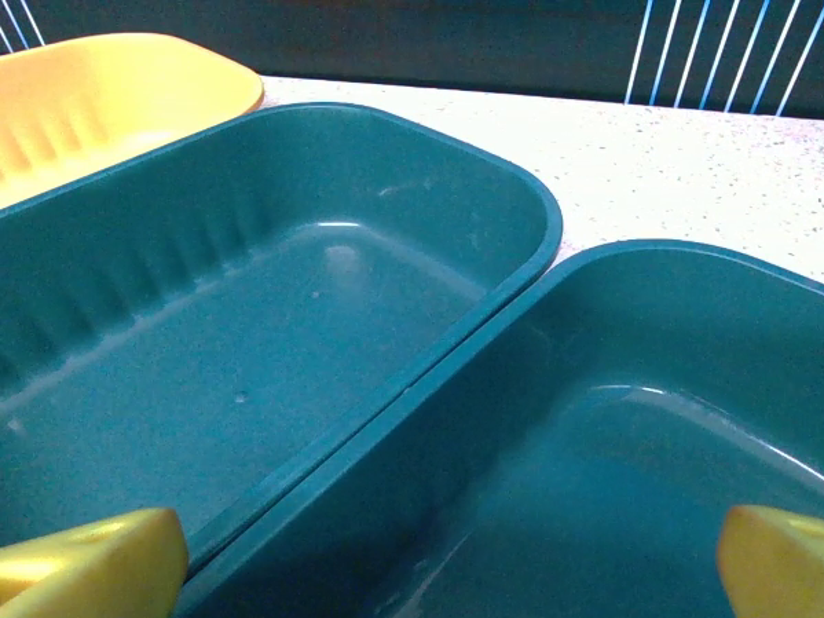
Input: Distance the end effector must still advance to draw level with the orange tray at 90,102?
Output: 0.29 m
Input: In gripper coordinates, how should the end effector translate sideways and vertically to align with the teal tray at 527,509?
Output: Right 0.03 m, down 0.06 m
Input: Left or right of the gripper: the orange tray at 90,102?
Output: Left
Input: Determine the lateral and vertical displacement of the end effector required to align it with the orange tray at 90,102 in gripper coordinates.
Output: Left 0.22 m, up 0.06 m
